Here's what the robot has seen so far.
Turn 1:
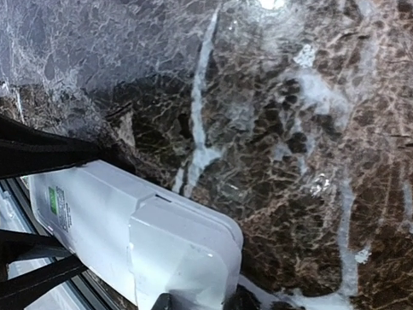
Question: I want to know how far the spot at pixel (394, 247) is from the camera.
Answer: 2.5 inches

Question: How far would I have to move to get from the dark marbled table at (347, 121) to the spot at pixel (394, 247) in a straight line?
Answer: 1.4 inches

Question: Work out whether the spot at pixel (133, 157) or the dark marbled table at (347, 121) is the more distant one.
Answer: The spot at pixel (133, 157)

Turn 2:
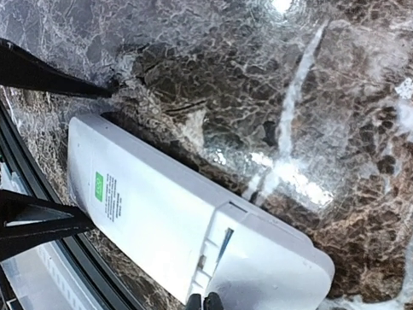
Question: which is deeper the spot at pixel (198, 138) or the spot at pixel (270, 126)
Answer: The spot at pixel (198, 138)

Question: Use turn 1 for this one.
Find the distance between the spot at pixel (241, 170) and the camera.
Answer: 3.5 inches

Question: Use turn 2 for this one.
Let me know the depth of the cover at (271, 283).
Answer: 3.4 inches

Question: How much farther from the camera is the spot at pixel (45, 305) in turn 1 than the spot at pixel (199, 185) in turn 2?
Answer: 8.5 inches

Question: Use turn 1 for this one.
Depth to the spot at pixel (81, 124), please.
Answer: 5.6 inches

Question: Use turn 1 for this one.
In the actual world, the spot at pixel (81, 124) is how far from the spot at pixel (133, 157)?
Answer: 1.8 inches

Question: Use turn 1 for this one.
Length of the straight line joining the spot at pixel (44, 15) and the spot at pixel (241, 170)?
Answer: 6.3 inches

